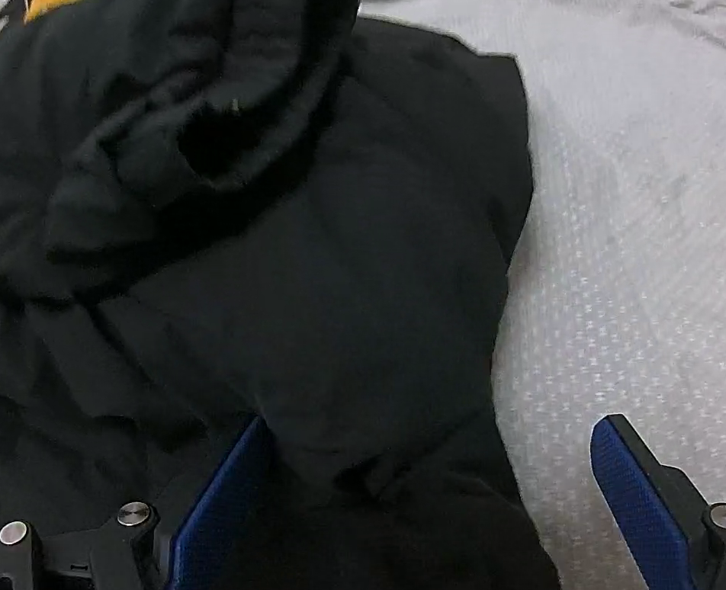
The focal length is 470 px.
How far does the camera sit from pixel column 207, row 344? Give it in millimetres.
roughly 114 millimetres
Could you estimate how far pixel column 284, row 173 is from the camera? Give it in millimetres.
roughly 127 millimetres
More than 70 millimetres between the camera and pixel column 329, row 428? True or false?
true
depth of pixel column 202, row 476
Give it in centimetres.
roughly 8.5 centimetres
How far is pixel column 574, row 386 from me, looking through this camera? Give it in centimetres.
roughly 14.2 centimetres
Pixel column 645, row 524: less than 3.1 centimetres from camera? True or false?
false
